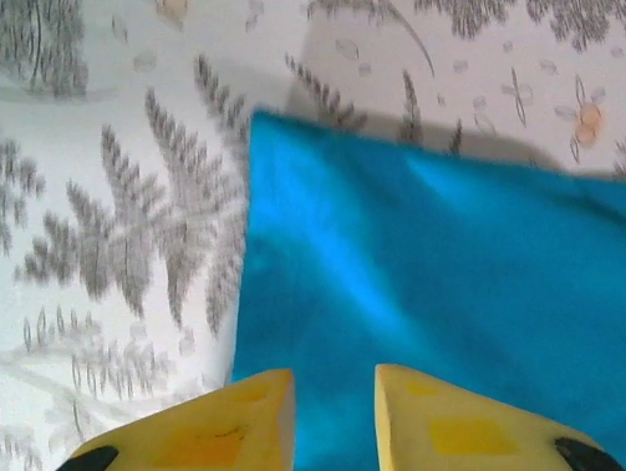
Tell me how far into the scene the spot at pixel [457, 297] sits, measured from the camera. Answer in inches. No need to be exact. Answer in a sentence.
The spot at pixel [457, 297] has a depth from the camera of 7 inches.
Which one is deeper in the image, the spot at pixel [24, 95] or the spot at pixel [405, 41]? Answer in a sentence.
Depth comparison of the spot at pixel [405, 41] and the spot at pixel [24, 95]: the farther is the spot at pixel [405, 41].
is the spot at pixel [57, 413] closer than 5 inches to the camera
No
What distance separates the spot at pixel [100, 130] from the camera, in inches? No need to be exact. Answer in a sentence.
Relative to the camera, the spot at pixel [100, 130] sits at a depth of 6 inches.
